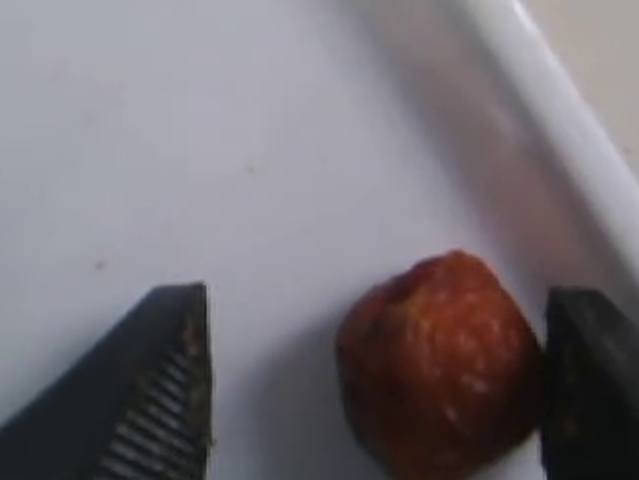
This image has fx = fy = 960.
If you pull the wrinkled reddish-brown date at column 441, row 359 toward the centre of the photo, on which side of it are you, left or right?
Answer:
left
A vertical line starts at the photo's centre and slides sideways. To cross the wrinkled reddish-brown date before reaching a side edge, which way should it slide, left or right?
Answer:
right
